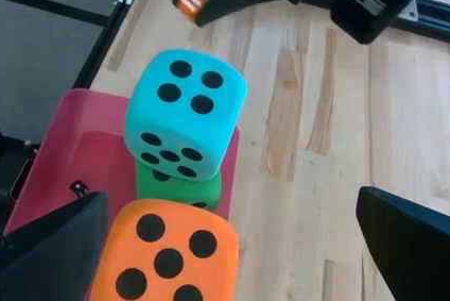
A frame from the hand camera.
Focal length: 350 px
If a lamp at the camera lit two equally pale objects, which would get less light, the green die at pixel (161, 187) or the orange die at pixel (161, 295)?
the green die
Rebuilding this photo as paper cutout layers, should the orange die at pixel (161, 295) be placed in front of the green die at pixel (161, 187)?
yes
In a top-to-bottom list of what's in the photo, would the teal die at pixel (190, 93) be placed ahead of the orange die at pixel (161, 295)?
yes
